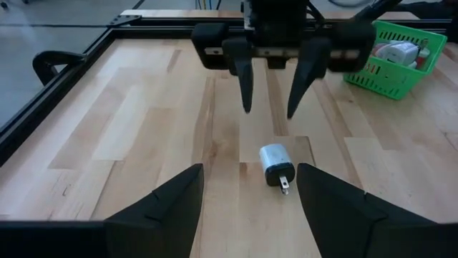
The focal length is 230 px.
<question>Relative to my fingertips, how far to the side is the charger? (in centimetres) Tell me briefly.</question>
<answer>3.3 centimetres to the right, more or less.</answer>
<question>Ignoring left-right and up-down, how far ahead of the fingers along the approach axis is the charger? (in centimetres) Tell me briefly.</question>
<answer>10.7 centimetres forward.</answer>
